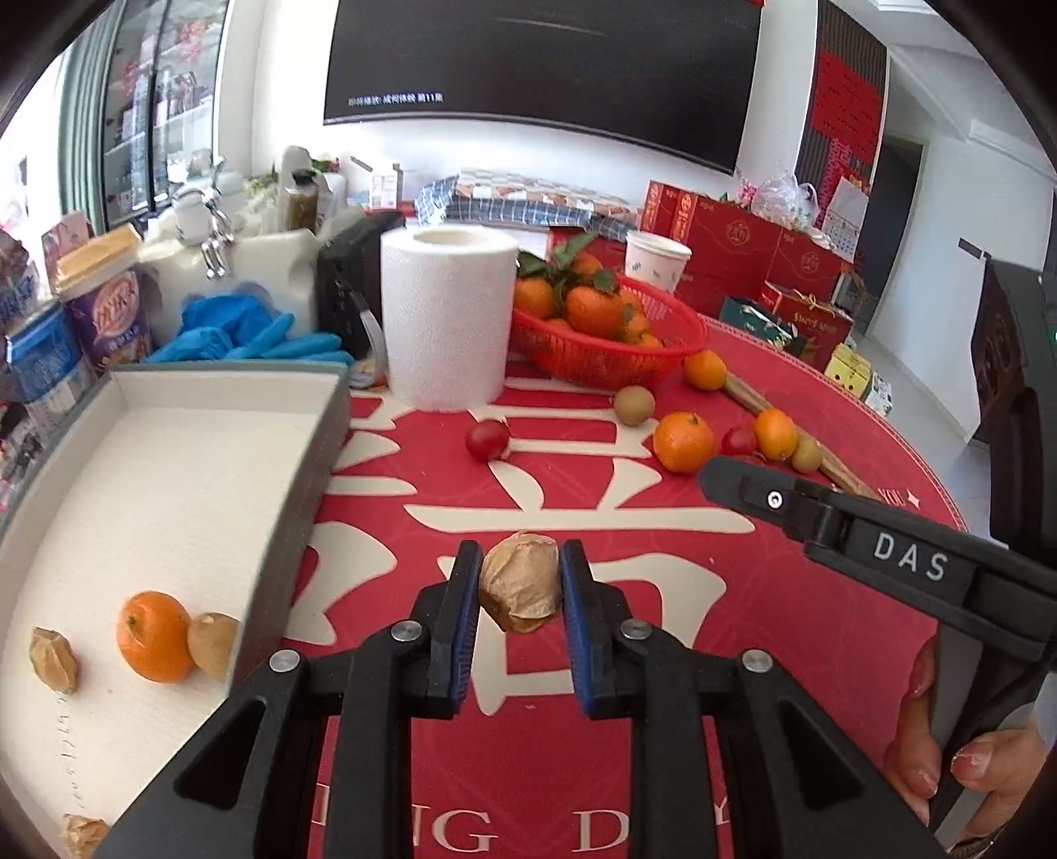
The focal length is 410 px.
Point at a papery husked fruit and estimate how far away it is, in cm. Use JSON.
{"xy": [520, 583], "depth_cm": 10.0}
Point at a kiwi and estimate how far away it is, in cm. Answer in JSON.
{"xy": [213, 645], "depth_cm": 9.7}
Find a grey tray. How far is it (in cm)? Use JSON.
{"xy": [318, 456], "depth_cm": 16.4}
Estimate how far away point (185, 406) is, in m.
0.201
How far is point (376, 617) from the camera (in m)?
0.143
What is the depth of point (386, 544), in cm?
16.9
